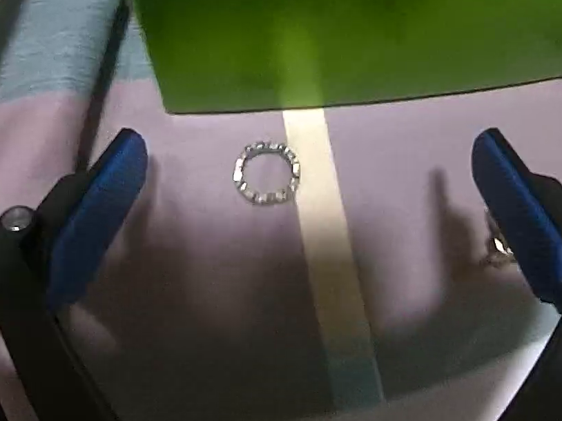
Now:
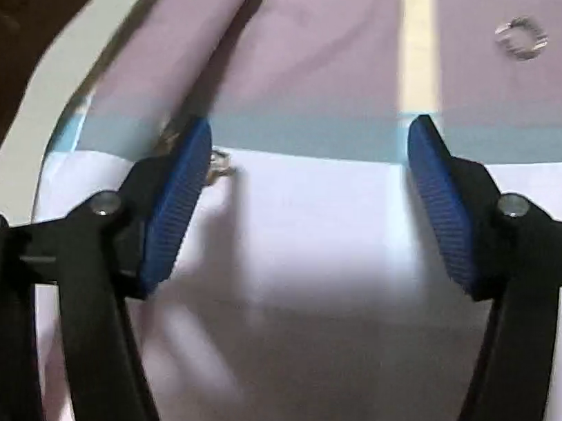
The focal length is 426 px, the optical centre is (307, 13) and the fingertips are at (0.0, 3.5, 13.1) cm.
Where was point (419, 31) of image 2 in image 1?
[319, 222]
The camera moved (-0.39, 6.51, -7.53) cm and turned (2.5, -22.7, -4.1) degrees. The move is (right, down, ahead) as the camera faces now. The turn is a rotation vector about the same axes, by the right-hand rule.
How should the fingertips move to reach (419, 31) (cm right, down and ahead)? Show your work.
Match in image 1: (319, 222)
Lens distortion: large, but it has little effect on this depth
Corrected for the turn = (319, 222) rotated by (-2.5, 22.7, 4.1) degrees = (483, 273)
Disparity in y = 273 − 31 = 242 px
Pixels from centre = 273 − 13 = 260 px
Depth = (focal length × move down − pixels from centre × move ahead) ÷ disparity = (426 × 6.51 − 260 × (-7.53)) ÷ 242 = (2773.26 − (-1957.8)) ÷ 242 = 4731.06 ÷ 242 = 19.5 cm
Right of the camera ≈ 5.3 cm
Down from the camera ≈ 0.8 cm
Offset = (right, down, depth) − fingertips = (5.3, 0.8, 19.5) − (0.0, 3.5, 13.1) = (5.3, -2.7, 6.4) cm
Would closing now pinch that exact spot? no
